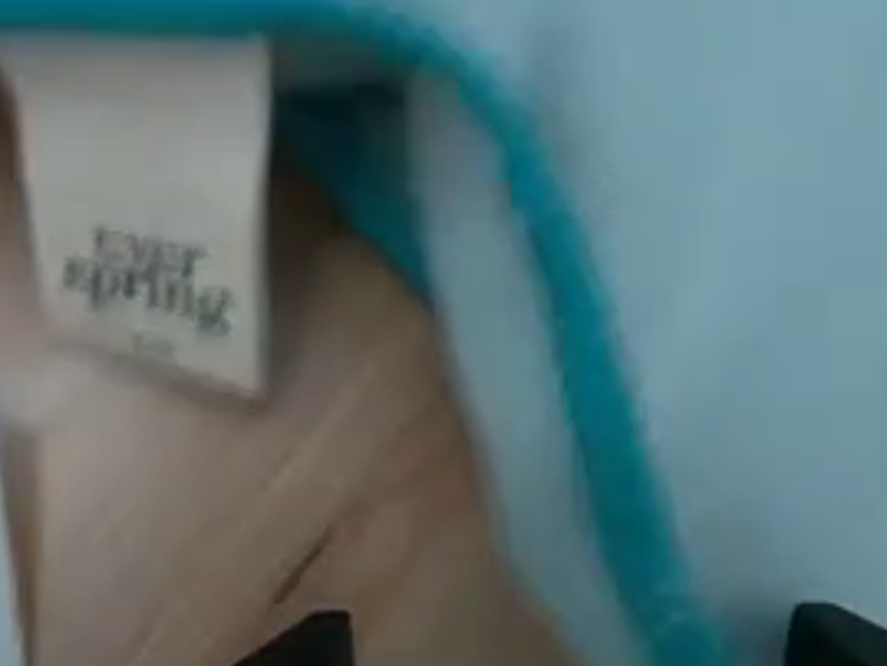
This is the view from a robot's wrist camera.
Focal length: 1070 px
Prompt: For a 0.48 inches opening, is the white tag @ (140,110) narrow enough?
Response: No

